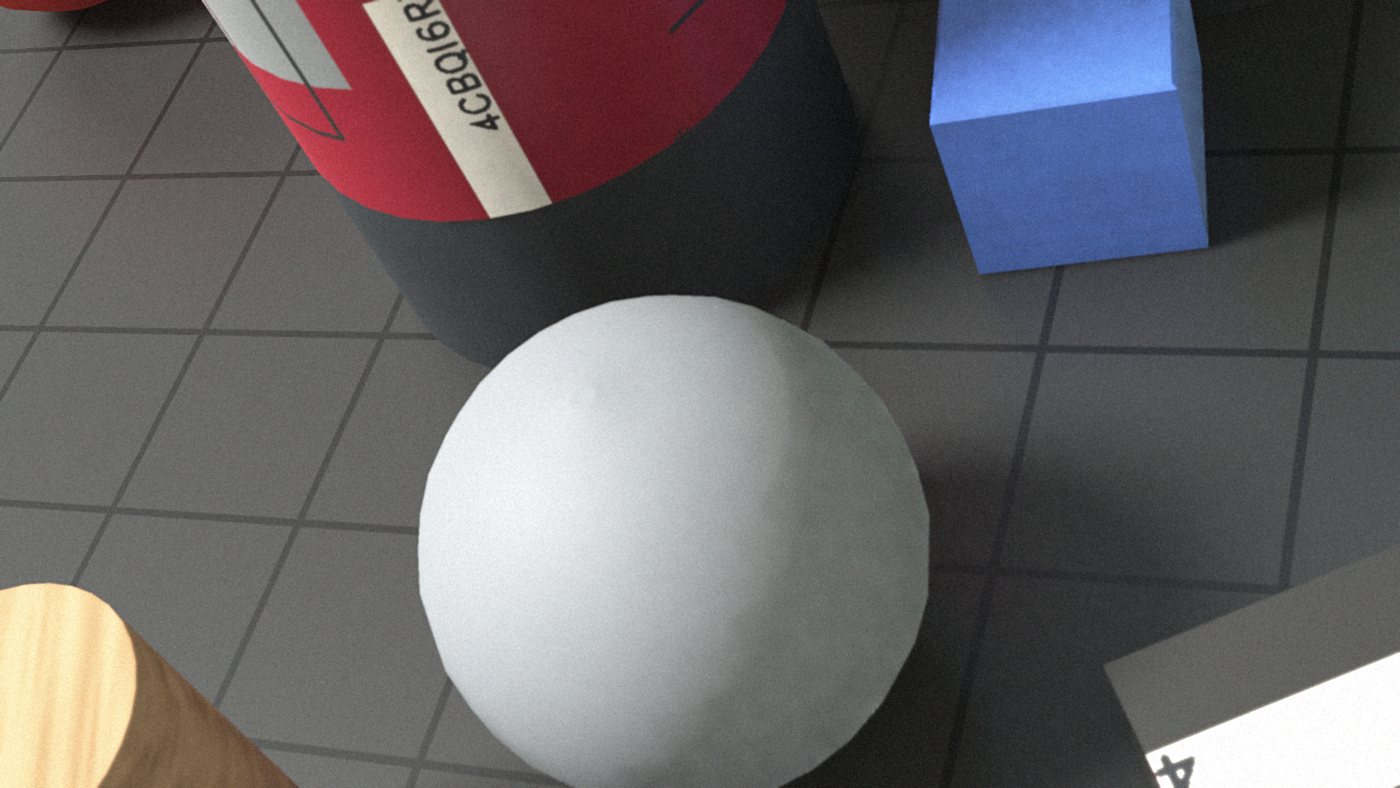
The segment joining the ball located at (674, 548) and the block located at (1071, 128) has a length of 0.10m.
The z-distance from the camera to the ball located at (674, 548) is 0.22m.
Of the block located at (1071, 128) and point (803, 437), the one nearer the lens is point (803, 437).
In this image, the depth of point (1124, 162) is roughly 0.29m.
